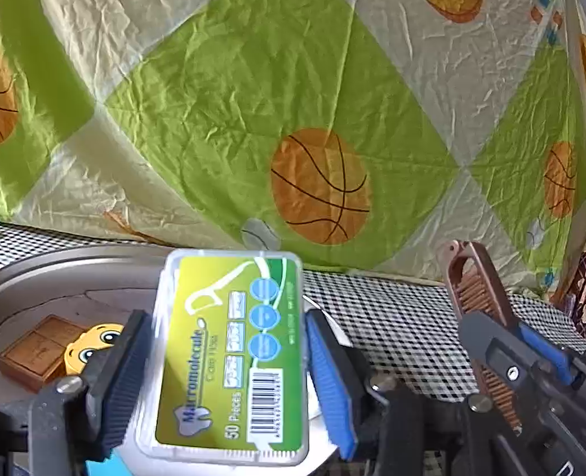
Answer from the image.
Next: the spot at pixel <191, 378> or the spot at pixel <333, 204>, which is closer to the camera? spot at pixel <191, 378>
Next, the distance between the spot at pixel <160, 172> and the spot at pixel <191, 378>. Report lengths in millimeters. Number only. 395
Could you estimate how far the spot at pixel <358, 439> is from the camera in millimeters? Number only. 70
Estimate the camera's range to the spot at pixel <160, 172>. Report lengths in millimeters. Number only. 436
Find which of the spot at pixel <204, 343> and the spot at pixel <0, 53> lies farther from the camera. spot at pixel <0, 53>
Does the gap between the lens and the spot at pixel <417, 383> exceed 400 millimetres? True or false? False
